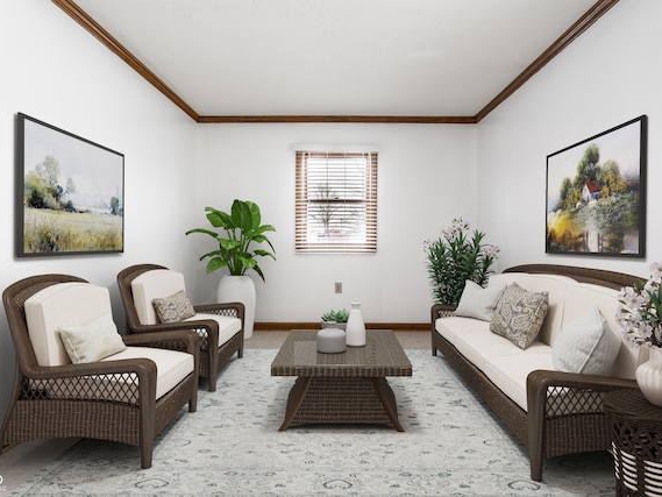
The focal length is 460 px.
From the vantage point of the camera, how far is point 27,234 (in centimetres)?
285

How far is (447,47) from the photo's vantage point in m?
3.86

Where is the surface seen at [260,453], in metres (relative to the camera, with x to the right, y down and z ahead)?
(-0.40, 1.15, 2.61)

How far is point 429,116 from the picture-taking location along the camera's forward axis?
19.8 feet

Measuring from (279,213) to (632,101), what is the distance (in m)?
4.24

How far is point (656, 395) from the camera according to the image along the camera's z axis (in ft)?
6.22

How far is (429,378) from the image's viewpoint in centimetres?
400

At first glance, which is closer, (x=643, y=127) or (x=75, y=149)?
(x=643, y=127)

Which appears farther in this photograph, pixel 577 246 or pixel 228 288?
pixel 228 288

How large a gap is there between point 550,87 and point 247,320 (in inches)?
158

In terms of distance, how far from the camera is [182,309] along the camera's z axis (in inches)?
161

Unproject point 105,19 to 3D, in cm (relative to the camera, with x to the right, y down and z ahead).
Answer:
(-168, -170, 349)

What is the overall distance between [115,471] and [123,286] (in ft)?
5.23

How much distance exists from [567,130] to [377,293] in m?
3.20

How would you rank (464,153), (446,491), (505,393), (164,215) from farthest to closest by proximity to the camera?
(464,153) > (164,215) > (505,393) > (446,491)

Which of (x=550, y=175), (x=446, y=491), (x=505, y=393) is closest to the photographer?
(x=446, y=491)

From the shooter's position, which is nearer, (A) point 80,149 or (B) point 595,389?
(B) point 595,389

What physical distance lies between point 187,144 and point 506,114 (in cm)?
381

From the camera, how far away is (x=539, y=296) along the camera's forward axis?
11.0 feet

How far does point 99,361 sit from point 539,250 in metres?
3.65

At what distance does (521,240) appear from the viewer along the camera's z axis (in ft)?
15.3

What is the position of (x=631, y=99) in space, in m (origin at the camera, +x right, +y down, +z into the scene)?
(1.87, -0.93, 2.85)

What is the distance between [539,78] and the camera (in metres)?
4.18
